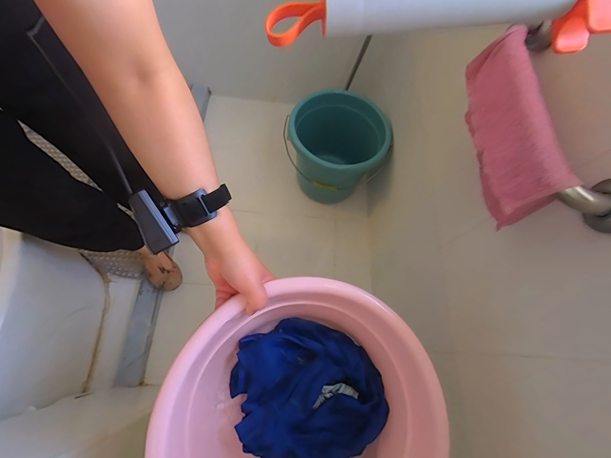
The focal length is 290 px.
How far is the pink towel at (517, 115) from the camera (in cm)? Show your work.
Opposite edges: (486, 47), (543, 207)
Physical size ≈ 22.5 cm
Apparent size = √((543 − 486)² + (207 − 47)²) = 170 px
Distance from the camera = focal length × physical size / apparent size = 290 × 22.5 / 170 = 38.4 cm
